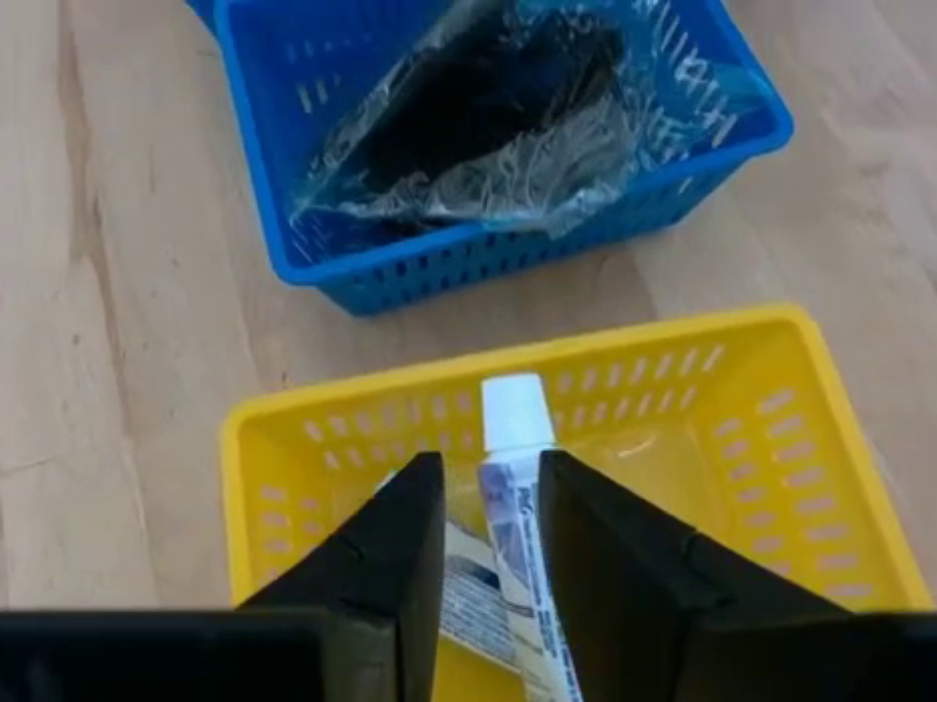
Seen from the wrist camera, is moving the yellow bin at pixel (x=700, y=409) toward the white toiletry tube at pixel (x=517, y=433) a move to the right or to the left?

left

On screen, relative to the white toiletry tube at pixel (x=517, y=433), is the blue bin at pixel (x=308, y=51) up or down?

up

What horizontal direction, left or right, takes the white toiletry tube at pixel (x=517, y=433) to the blue bin at pixel (x=308, y=51) in this picture?

left

quick one: in the image, would the yellow bin at pixel (x=700, y=409) go down or up to get to the blue bin at pixel (x=308, y=51)?

up

Look at the white toiletry tube at pixel (x=517, y=433). Is the blue bin at pixel (x=308, y=51) closer to the camera than that, or farther?

farther

fingertips past the yellow bin at pixel (x=700, y=409) after moving the gripper 4 cm forward?

no

